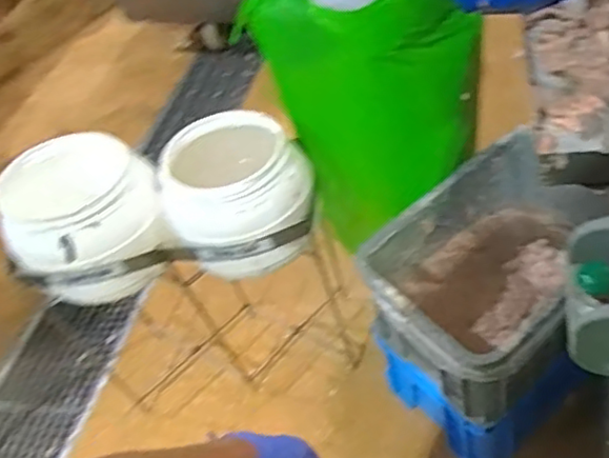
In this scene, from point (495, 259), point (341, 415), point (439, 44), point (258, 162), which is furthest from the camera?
point (341, 415)

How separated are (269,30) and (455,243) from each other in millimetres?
620

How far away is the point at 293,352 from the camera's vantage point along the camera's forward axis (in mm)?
1798

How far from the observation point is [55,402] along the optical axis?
1.983 metres

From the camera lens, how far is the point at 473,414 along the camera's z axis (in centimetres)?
125.6

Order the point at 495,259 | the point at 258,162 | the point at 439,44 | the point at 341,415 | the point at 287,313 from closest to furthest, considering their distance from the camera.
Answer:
the point at 439,44, the point at 258,162, the point at 495,259, the point at 341,415, the point at 287,313

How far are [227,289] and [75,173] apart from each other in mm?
706

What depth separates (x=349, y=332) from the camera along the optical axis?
1798mm

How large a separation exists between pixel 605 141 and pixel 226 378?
115.3cm

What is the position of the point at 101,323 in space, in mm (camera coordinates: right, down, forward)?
(-539, 257, 2016)

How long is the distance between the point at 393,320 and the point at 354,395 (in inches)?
21.17

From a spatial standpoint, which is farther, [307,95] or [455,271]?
[455,271]

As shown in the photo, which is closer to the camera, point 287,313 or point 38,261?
point 38,261

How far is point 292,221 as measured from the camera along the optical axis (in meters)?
1.223

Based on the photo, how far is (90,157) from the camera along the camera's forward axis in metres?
1.343

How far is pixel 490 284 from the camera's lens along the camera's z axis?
1.356 meters

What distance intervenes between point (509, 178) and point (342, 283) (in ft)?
2.102

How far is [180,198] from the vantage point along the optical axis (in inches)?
49.23

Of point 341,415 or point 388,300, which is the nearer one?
point 388,300

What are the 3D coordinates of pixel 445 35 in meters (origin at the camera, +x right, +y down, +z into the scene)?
(0.252, -0.347, 1.113)

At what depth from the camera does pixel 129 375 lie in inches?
74.69

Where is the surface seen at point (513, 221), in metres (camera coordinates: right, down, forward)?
(0.499, -0.015, 1.478)

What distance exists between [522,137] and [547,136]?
299 mm
